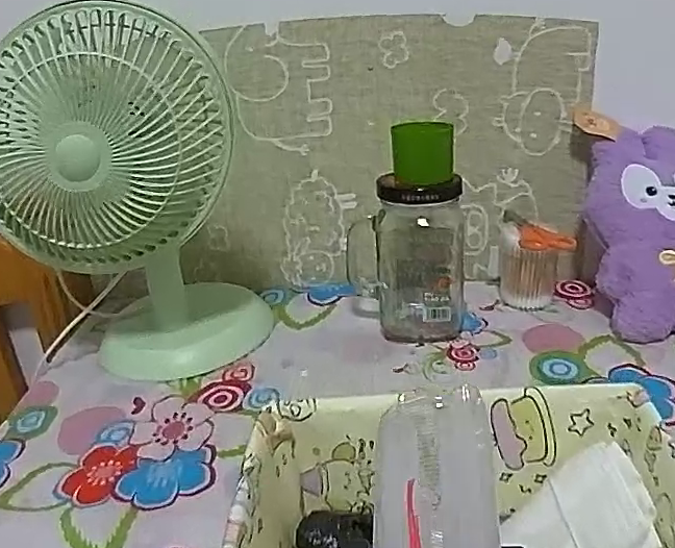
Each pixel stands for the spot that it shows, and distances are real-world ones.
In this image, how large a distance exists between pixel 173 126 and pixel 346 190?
0.27 m

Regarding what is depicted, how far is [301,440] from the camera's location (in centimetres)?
31.1

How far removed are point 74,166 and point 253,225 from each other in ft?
0.92

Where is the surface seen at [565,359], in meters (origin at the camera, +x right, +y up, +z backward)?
(0.191, -0.070, -0.512)

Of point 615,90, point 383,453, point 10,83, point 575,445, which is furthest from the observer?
point 615,90

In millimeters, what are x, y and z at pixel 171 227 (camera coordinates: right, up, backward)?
(-127, 38, -481)

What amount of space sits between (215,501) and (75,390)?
224 mm

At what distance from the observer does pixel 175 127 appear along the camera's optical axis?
16.90 inches

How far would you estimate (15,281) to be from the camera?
2.247ft

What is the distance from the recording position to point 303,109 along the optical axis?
2.093 feet

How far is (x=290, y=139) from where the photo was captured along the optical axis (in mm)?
650

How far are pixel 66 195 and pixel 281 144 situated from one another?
0.872 feet

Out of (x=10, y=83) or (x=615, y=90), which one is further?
(x=615, y=90)

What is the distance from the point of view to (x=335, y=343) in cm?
57.5

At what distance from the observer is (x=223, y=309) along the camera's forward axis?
2.010 feet

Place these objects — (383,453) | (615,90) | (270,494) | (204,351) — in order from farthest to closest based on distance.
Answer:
1. (615,90)
2. (204,351)
3. (270,494)
4. (383,453)

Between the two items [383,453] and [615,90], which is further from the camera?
[615,90]

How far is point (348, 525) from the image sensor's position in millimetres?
285

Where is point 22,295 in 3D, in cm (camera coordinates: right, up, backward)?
(-37.0, -1.0, -69.0)

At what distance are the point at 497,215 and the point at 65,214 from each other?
16.73 inches

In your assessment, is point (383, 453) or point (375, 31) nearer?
point (383, 453)

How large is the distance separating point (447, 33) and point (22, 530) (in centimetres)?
56.0

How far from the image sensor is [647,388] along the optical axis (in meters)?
0.46
